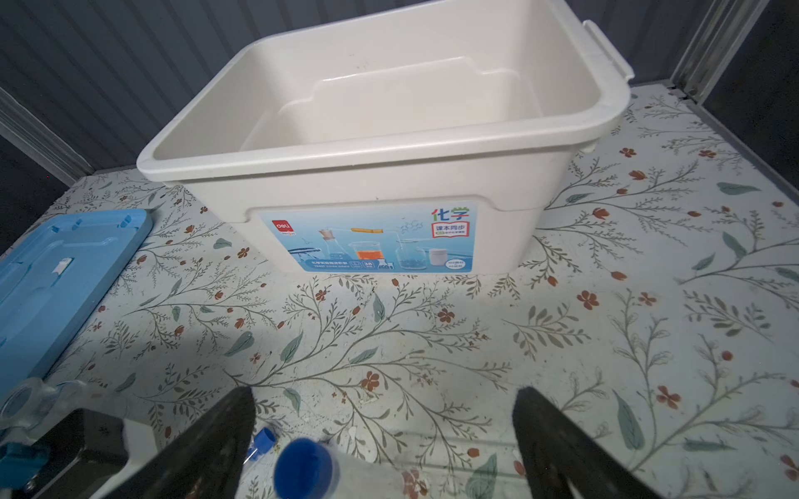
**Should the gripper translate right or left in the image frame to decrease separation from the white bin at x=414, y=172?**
right

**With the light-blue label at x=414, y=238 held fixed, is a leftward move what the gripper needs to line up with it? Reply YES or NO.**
NO

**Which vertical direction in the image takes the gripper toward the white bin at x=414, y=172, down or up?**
up

